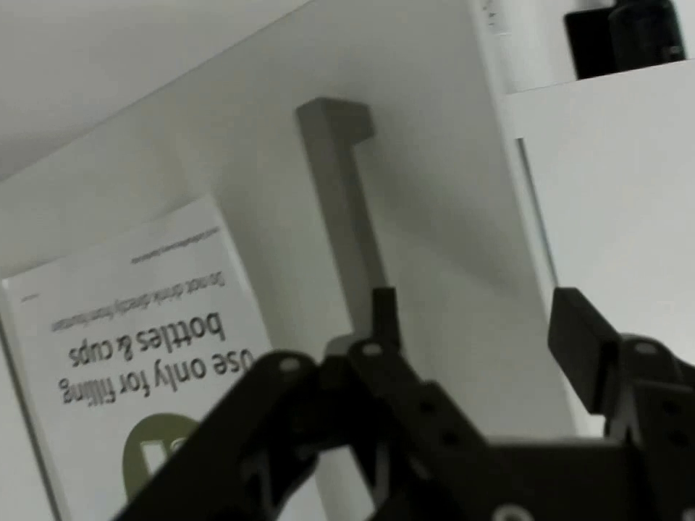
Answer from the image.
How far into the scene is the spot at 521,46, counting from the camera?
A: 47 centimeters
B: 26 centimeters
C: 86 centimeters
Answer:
C
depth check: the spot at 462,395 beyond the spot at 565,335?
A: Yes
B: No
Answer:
A
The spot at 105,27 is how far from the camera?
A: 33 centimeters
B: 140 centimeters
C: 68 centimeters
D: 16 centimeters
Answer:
C
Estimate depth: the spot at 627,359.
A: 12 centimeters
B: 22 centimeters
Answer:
A
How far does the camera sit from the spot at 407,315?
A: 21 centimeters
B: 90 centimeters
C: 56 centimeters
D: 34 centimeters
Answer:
A
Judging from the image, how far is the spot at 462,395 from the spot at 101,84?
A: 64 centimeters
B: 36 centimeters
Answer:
A
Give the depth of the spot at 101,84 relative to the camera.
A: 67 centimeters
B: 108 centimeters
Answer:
A
